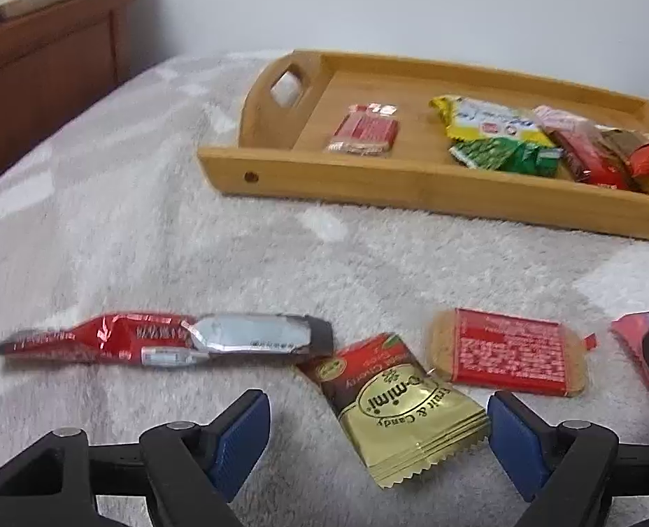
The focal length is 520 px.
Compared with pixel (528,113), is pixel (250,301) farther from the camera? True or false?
false

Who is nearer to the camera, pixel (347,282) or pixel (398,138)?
pixel (347,282)

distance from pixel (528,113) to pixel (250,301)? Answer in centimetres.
25.4 cm

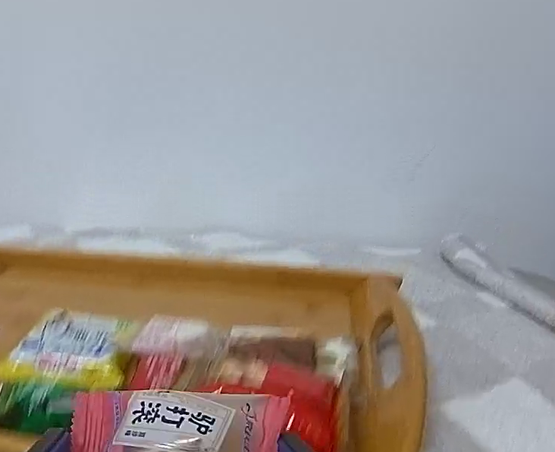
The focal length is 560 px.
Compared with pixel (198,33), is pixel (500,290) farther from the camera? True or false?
false

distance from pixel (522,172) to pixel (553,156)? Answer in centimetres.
4.7 cm

